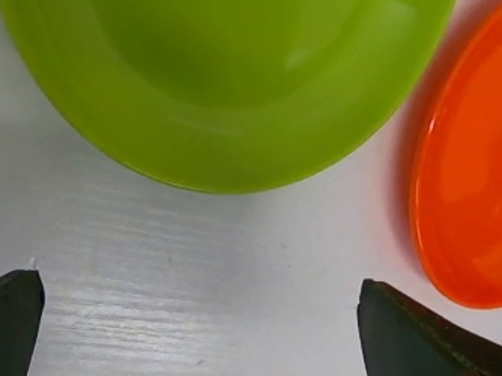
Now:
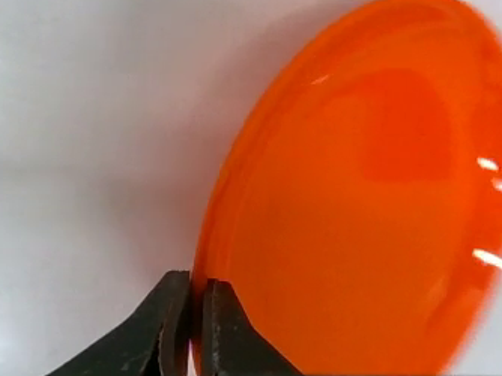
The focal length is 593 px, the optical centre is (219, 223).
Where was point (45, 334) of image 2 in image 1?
[198, 354]
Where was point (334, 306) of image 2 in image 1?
hidden
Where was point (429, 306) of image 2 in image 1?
hidden
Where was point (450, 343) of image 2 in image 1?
hidden
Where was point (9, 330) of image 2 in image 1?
[173, 350]
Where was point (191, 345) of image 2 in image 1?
on the gripper
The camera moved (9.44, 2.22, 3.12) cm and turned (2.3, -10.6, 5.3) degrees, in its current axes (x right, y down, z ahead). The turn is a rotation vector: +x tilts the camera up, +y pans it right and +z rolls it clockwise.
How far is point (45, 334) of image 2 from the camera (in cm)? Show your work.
Same point in image 1: (198, 354)
Lens distortion: small
With the camera's turn undone = (198, 354) rotated by (-2.3, 10.6, -5.3) degrees = (322, 377)
Shift in x = 322 − 45 = 277 px
Pixels from centre = 322 − 219 = 103 px
Depth = (focal length × move right − pixels from centre × move ahead) / shift = (593 × 9.44 − 103 × 3.12) / 277 = (5597.92 − 321.36) / 277 = 5276.56 / 277 = 19.0 cm
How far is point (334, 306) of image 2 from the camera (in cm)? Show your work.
Same point in image 1: hidden, so can't triangulate
Estimated depth ≈ 20.2 cm
